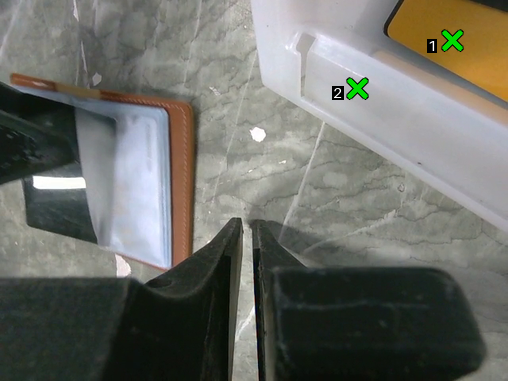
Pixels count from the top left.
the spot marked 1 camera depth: 93mm
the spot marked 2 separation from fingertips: 88mm
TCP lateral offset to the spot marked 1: right 61mm
